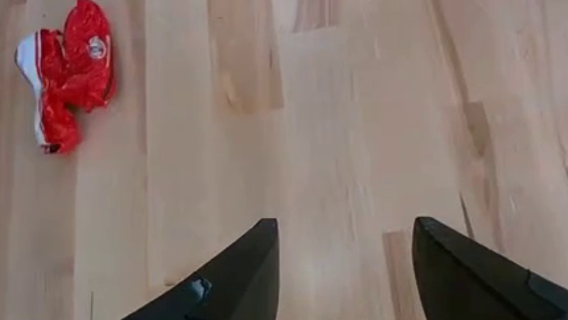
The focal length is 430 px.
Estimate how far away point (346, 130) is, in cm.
24.3
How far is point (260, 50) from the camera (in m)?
0.264
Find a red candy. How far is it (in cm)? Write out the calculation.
Position in the image: (64, 60)
Opposite edges: (32, 85), (111, 64)
Size in the image = sqrt((111 - 32)**2 + (85 - 64)**2) = 82 px
True size ~ 4.7 cm
Depth = focal length * true size / size in the image = 430 * 4.7 / 82 = 24.6 cm
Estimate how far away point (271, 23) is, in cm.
26.9
